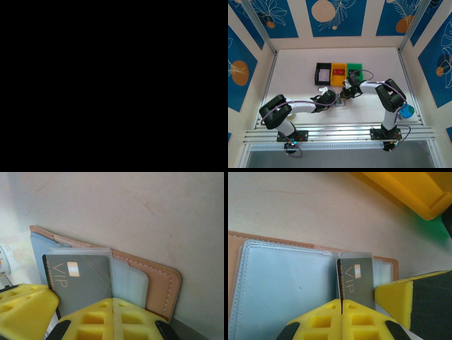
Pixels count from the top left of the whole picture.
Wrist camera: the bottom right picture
To line the gripper up with the grey VIP card at (356, 282), it should move 12 mm right and 4 mm up.
Counting only the direction the gripper points, the grey VIP card at (356, 282) is ahead of the jaw tips by 23 mm.
